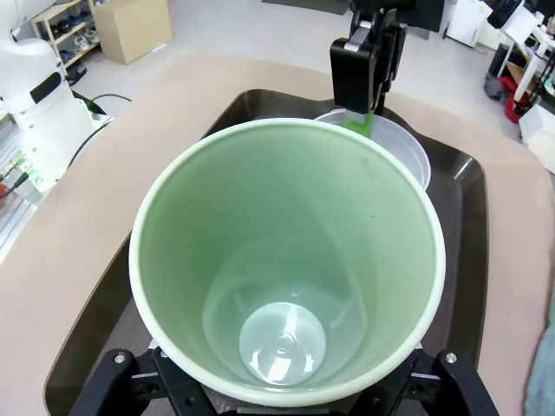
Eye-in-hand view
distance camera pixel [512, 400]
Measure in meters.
Roughly 0.184 meters.

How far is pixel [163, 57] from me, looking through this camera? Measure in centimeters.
The camera is 212.9 centimeters from pixel [163, 57].

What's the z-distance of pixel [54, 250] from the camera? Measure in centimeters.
Looks like 25.3 centimeters.

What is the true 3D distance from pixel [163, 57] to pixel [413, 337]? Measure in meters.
I get 2.598 meters.

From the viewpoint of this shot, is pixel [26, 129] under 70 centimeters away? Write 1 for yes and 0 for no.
1

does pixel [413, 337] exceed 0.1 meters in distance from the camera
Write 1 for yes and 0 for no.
0

